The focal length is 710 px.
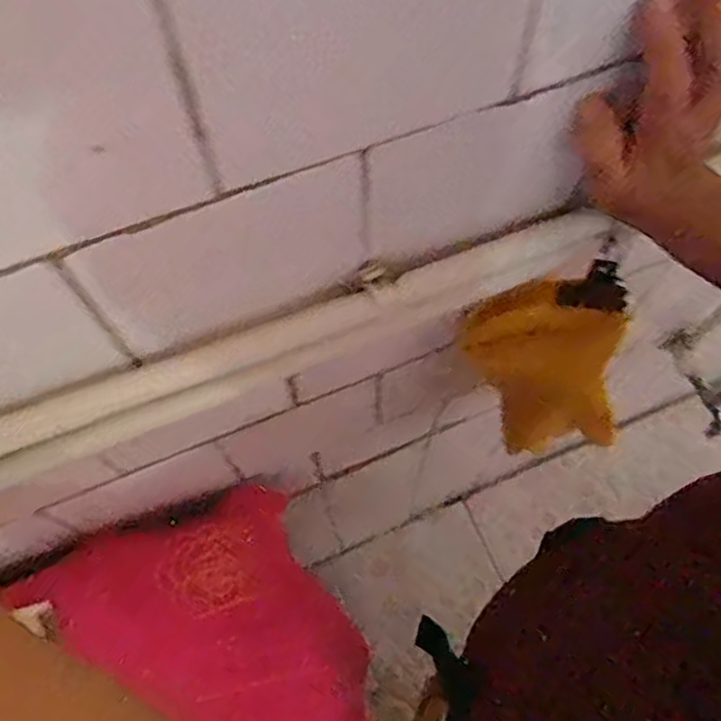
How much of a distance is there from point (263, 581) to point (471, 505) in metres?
0.865

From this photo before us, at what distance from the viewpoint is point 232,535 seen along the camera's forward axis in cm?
69.3

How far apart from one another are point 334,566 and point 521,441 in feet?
2.864

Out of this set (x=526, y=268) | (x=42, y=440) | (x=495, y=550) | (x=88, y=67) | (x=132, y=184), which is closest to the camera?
(x=88, y=67)

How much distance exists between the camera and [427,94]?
33.4cm

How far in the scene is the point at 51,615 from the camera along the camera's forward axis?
0.597 meters

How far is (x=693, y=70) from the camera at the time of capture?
34.4 cm

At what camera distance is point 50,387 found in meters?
0.415

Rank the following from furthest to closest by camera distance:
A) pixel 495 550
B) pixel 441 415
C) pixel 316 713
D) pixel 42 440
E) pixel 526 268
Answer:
pixel 495 550, pixel 441 415, pixel 316 713, pixel 526 268, pixel 42 440

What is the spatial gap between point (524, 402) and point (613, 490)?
1002 mm

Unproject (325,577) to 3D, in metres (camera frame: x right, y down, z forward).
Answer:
(-0.072, 0.450, 1.469)

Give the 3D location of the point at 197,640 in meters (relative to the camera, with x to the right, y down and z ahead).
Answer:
(-0.143, 0.246, 0.623)

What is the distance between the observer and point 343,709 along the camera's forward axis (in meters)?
0.628

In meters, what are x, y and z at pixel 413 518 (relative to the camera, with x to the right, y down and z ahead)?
(0.111, 0.332, 1.486)

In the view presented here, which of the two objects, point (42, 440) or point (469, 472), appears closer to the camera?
point (42, 440)

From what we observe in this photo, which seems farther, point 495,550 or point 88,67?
point 495,550

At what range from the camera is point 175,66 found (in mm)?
255

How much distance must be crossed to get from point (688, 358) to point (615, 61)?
2.434 ft

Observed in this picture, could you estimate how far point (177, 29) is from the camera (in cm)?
24.3

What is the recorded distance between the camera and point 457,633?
1436mm

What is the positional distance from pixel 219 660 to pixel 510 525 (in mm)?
941

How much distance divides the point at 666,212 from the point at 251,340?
26.3 centimetres

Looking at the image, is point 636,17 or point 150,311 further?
point 150,311
